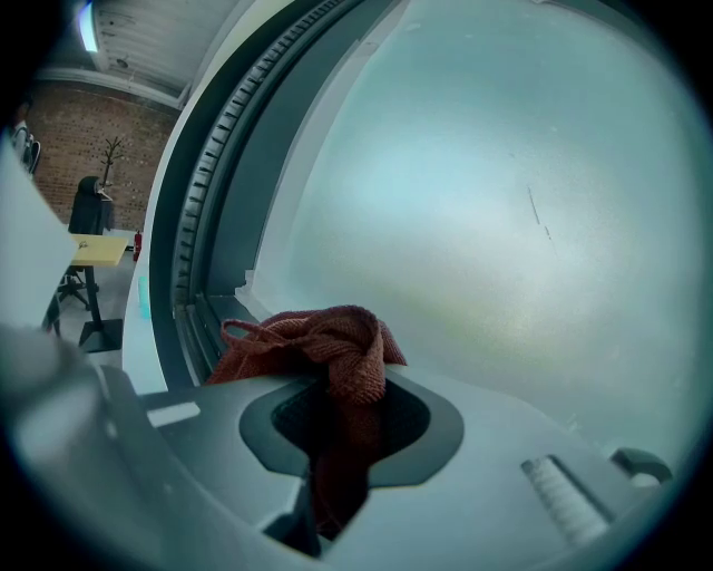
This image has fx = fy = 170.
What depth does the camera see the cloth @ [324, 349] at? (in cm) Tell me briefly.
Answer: The depth at the cloth @ [324, 349] is 7.9 centimetres.
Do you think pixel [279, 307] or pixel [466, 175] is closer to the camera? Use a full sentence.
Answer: Between pixel [466, 175] and pixel [279, 307], the nearer to the camera turns out to be pixel [466, 175].
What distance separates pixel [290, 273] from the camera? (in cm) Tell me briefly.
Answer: Along the camera's viewing axis, pixel [290, 273] is 15.3 centimetres out.
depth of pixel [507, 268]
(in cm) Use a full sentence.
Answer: In this image, the depth of pixel [507, 268] is roughly 7.3 centimetres.
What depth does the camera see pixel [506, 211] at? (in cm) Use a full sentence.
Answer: The estimated depth of pixel [506, 211] from the camera is 7.2 centimetres.
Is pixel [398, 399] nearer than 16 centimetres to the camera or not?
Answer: Yes
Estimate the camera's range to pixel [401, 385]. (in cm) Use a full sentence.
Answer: Relative to the camera, pixel [401, 385] sits at a depth of 6.5 centimetres.
